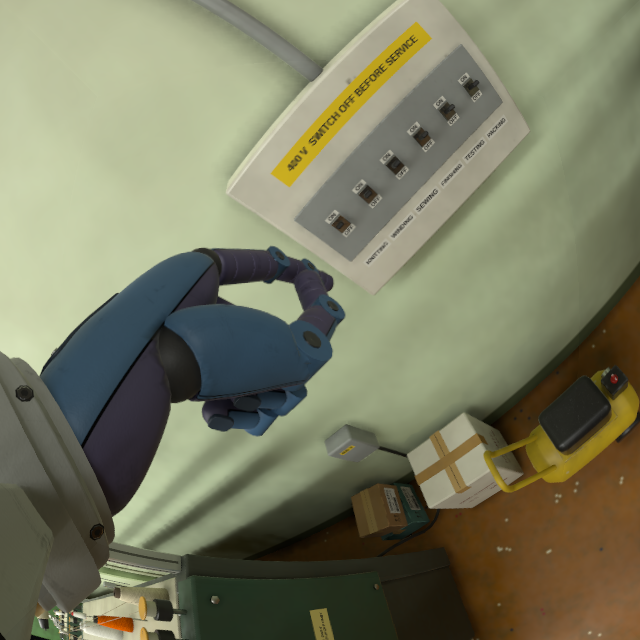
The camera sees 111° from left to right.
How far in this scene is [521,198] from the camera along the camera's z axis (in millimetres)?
696

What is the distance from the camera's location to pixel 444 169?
531mm

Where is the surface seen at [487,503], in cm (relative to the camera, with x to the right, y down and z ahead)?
(76.9, 84.2, 121.9)

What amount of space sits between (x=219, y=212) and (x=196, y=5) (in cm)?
40.3

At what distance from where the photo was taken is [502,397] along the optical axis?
4.154 ft

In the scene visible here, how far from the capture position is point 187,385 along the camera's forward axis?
3.25 inches

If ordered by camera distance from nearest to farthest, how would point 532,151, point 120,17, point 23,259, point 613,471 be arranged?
point 120,17 < point 23,259 < point 532,151 < point 613,471

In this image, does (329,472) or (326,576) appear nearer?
(326,576)

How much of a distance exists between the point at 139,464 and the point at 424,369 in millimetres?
1022

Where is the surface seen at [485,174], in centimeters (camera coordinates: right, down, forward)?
(32.4, -28.5, 54.8)

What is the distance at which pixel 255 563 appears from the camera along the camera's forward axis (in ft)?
2.266

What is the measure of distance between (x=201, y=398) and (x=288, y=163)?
0.474 metres

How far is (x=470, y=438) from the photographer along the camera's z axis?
1064 mm

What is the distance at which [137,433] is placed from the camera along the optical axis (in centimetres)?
6.3

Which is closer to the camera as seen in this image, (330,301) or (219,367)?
(219,367)

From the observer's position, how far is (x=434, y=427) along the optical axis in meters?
1.264

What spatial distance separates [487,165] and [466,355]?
25.76 inches

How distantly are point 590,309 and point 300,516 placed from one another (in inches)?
69.46

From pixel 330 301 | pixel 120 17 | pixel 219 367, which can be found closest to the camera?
pixel 219 367

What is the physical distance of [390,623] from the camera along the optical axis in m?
0.711

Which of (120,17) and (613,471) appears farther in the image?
(613,471)

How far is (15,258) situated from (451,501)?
155.4cm

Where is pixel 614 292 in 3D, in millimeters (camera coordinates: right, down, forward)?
(1296, -121, 1044)
